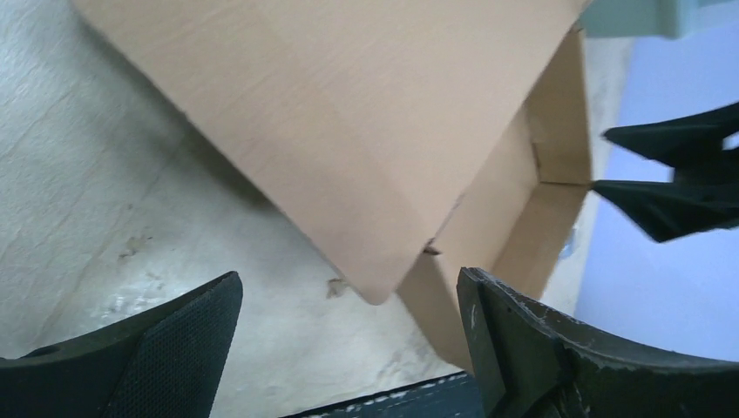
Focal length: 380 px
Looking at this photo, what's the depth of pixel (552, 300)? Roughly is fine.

~592mm

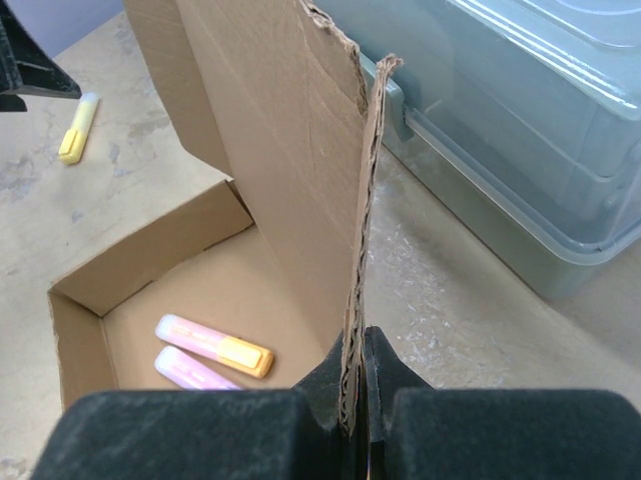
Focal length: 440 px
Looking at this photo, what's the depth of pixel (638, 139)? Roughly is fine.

~177mm

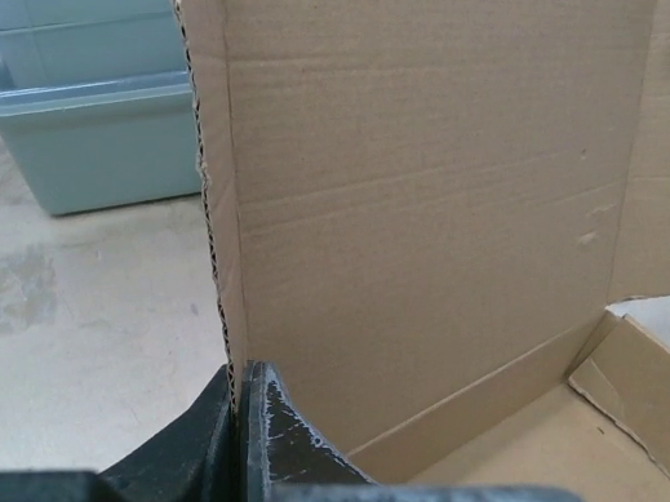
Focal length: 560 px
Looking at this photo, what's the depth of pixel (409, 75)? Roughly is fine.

~184mm

